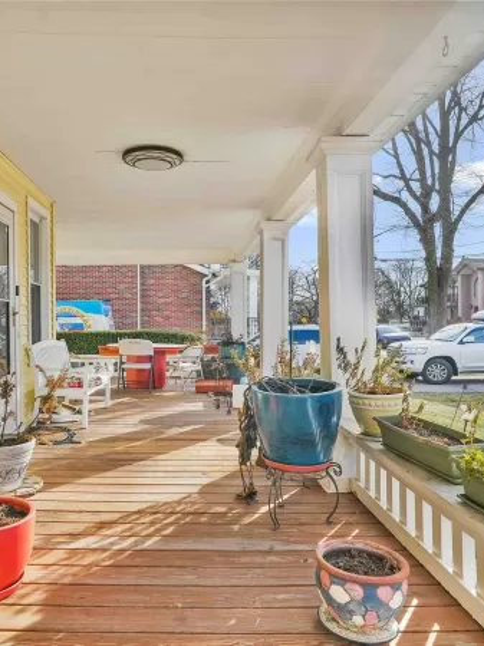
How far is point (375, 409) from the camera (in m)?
2.469
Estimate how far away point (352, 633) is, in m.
1.439
